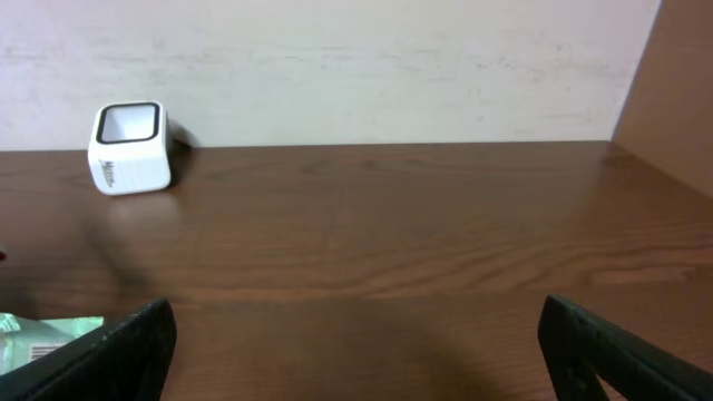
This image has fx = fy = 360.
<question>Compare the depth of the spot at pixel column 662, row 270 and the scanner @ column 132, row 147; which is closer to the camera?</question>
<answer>The spot at pixel column 662, row 270</answer>
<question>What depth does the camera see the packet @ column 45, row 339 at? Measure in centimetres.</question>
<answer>Roughly 25.1 cm</answer>
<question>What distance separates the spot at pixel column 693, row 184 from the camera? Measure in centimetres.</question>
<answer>Roughly 51.7 cm</answer>
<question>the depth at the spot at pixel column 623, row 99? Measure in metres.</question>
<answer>Roughly 0.625 m</answer>
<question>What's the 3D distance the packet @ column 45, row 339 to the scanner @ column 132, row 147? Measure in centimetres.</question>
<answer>Roughly 24.9 cm</answer>
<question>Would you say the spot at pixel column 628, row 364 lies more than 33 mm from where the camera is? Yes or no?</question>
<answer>Yes</answer>
